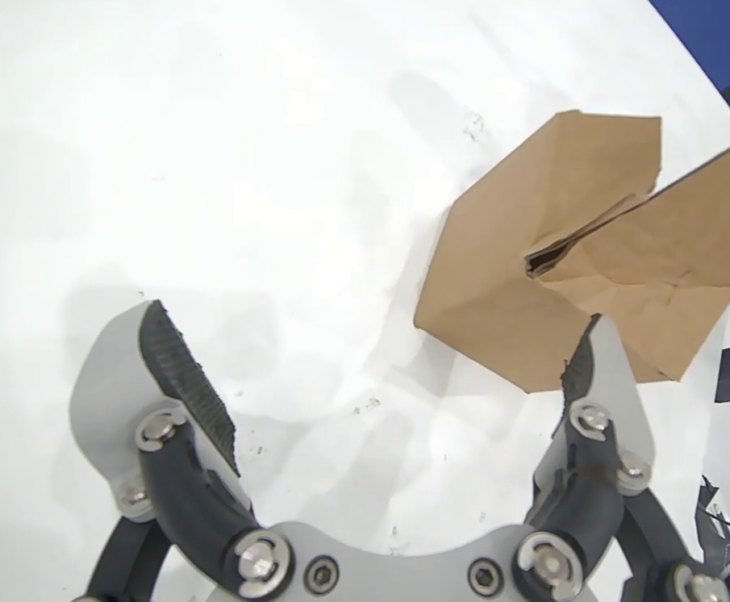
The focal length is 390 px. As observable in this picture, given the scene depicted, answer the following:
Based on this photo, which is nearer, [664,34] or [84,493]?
[84,493]

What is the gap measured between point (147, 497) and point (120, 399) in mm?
19

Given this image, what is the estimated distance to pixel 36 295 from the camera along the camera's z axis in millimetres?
138

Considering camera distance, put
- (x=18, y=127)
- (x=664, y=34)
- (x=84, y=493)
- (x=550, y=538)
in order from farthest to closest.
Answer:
1. (x=664, y=34)
2. (x=18, y=127)
3. (x=84, y=493)
4. (x=550, y=538)

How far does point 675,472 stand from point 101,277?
13.56 inches

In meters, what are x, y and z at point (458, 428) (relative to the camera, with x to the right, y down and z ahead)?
(0.046, 0.062, 0.186)

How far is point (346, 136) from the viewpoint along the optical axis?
205mm

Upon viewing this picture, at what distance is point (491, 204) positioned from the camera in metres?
0.171

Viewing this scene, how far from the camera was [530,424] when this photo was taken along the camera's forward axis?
20.3cm

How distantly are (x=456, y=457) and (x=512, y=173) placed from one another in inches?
5.26

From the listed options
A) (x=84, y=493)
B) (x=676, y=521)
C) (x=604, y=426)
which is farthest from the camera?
(x=676, y=521)

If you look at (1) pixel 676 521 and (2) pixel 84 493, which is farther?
(1) pixel 676 521

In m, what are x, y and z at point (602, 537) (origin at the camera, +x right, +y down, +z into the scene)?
(0.041, 0.041, 0.061)

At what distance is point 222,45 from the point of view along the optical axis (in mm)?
192

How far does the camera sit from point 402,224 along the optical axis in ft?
0.672

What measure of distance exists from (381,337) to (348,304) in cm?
2.2

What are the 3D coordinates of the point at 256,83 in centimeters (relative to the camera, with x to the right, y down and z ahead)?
(-5.4, -10.7, 19.3)

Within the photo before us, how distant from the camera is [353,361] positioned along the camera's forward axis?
0.575ft

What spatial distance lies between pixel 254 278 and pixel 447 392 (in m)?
0.105

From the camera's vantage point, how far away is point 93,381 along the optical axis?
7.8 centimetres

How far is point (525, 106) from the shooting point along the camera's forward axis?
0.901 ft

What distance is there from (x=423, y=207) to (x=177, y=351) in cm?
15.4

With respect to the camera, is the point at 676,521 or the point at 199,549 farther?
the point at 676,521
